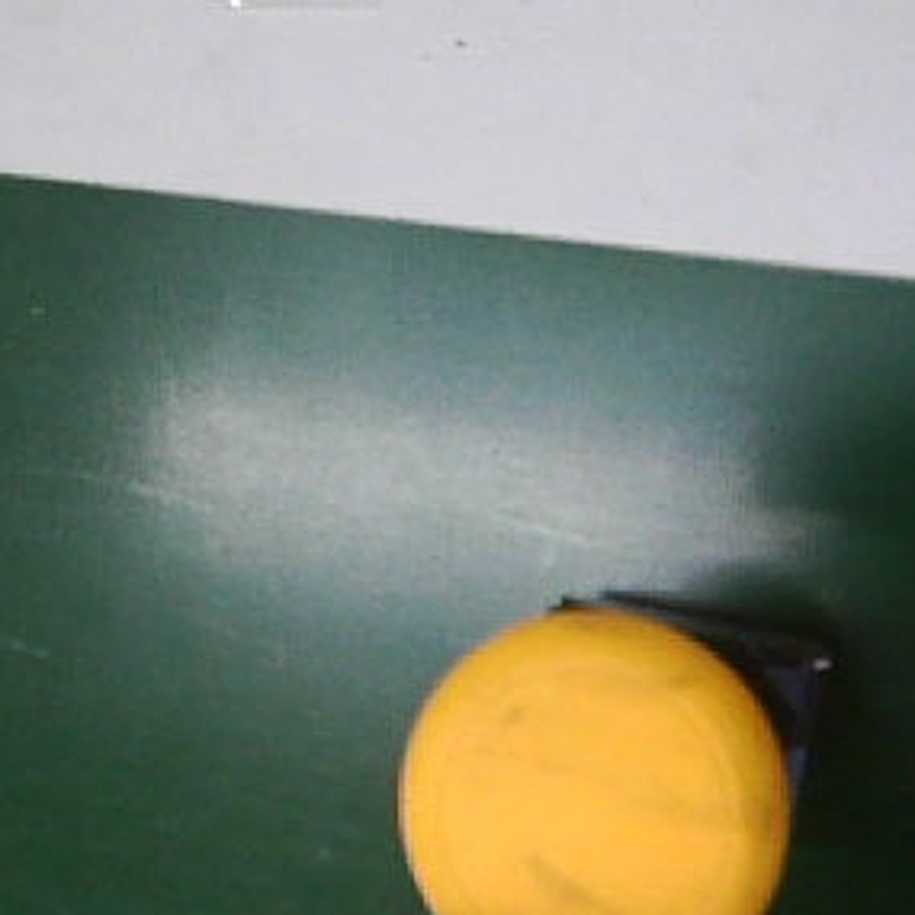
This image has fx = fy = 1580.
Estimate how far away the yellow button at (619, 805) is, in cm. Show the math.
Actual span ≈ 3.6 cm
Edges: (402, 805), (788, 805)
Span in pixels = 788 - 402 = 386 px
Distance = focal length · actual span / span in pixels = 1580 · 3.6 / 386 = 14.7 cm
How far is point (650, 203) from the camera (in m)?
0.282
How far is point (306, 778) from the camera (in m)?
0.235
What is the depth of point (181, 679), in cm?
23.7
